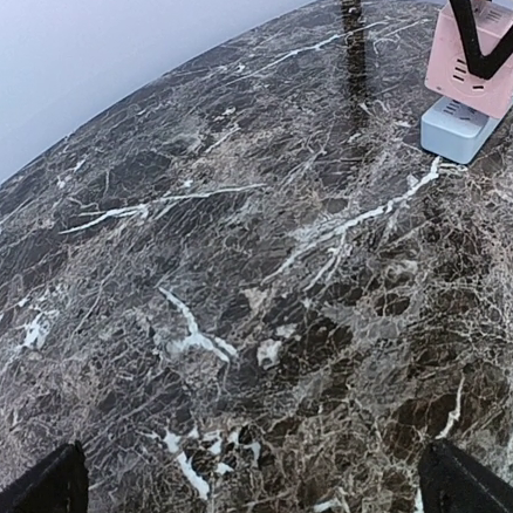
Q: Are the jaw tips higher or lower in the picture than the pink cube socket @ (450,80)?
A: lower
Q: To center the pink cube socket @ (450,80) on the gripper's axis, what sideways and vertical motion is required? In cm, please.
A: right 12.9 cm and up 10.3 cm
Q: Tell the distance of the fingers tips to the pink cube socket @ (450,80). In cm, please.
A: ~25.3 cm
